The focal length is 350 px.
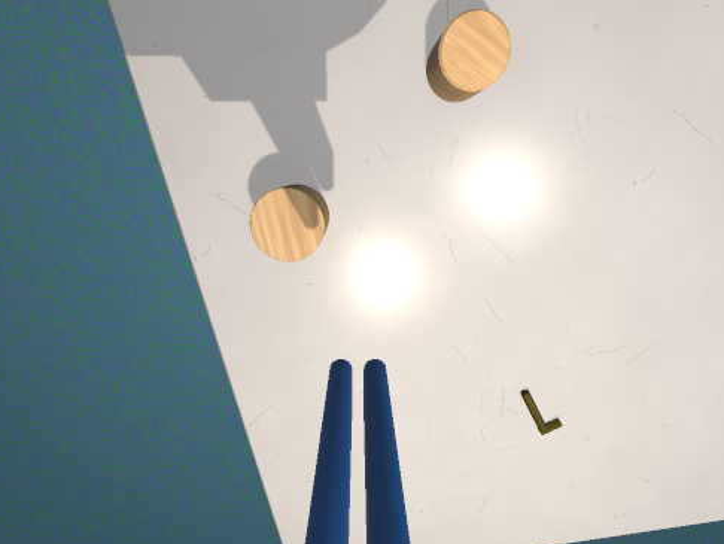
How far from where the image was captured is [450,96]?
0.20 meters

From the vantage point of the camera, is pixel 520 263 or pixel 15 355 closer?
pixel 520 263

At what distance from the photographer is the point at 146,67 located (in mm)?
207

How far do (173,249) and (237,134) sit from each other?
3.355 feet

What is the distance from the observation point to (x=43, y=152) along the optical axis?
1.02 m

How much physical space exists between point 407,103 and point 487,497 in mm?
324

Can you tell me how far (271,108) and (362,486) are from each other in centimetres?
30.1

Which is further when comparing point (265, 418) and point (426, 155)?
point (265, 418)

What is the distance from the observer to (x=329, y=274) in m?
0.24

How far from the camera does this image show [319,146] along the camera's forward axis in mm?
221

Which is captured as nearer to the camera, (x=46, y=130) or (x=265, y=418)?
(x=265, y=418)

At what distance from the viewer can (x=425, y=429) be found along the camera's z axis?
28.4cm

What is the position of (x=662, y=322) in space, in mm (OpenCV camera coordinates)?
(225, 38, 262)

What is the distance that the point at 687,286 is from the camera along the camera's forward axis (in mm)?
254

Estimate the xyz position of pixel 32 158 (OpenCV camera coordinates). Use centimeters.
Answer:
(-94.9, -32.6, 102.0)

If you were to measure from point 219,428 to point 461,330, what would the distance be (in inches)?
51.60

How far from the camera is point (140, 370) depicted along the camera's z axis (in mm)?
1221

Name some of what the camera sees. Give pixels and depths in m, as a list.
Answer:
- cylinder [289, 222]: 0.192 m
- hex key [537, 415]: 0.276 m
